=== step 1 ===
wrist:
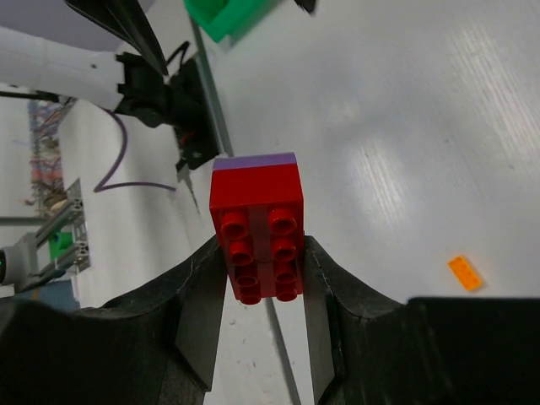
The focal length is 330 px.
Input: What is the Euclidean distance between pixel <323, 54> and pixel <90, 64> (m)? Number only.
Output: 0.303
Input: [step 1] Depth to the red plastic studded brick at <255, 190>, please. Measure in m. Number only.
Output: 0.114
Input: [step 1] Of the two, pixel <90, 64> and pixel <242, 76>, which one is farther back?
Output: pixel <242, 76>
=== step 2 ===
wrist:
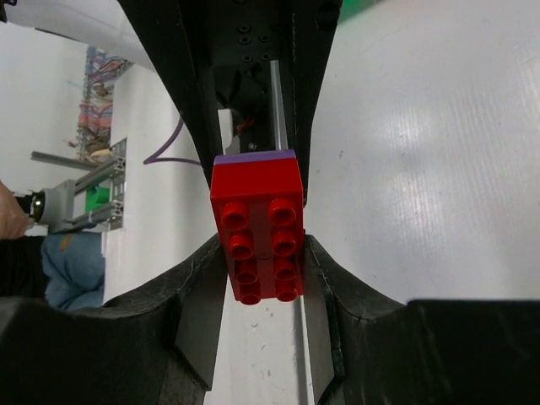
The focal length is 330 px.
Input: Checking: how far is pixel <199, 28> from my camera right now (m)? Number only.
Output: 0.136
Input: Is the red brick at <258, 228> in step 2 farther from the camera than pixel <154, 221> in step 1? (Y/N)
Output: N
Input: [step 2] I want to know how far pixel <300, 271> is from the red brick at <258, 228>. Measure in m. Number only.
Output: 0.032
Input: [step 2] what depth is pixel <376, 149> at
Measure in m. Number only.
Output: 0.415
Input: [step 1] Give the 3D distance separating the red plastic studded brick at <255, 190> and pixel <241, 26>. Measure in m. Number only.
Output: 0.513
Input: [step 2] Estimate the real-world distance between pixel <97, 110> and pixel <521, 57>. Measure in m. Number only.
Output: 2.214
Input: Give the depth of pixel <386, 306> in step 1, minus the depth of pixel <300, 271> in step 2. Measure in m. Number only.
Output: -0.070
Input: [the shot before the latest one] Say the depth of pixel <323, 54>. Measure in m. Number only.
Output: 0.441
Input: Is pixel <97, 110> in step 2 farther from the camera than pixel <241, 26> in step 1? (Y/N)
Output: Y
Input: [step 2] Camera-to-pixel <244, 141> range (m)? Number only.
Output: 0.562
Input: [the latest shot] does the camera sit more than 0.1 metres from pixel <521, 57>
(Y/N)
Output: Y
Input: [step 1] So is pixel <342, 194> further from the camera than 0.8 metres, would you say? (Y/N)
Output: N
